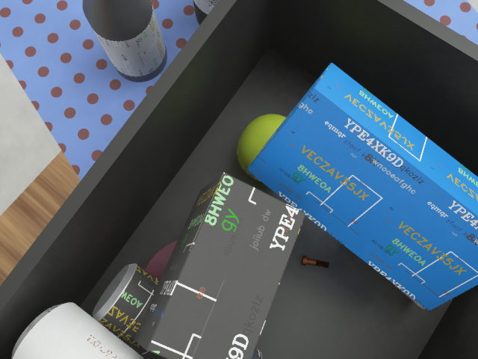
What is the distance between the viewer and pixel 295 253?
1.617 feet

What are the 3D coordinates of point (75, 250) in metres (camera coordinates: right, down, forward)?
(-0.118, 0.052, 0.379)

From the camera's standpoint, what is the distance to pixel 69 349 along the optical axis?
13.45 inches

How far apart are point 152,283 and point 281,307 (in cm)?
14.2

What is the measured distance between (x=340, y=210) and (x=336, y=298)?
5.53 inches

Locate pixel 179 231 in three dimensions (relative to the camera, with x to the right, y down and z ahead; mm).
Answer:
(-56, 49, 498)

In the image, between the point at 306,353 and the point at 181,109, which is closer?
the point at 181,109

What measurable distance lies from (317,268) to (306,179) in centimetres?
14.6

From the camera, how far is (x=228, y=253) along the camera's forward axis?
1.120ft

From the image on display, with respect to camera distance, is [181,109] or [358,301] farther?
[358,301]

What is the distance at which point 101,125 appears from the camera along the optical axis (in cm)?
52.2

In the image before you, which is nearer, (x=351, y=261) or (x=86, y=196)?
(x=86, y=196)

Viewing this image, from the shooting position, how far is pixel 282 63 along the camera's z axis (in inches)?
20.92

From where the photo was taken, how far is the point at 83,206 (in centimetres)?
33.8

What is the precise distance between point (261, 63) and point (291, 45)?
4.3 centimetres

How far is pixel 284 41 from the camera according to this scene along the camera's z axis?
1.645ft

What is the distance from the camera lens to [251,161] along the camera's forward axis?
0.458 metres
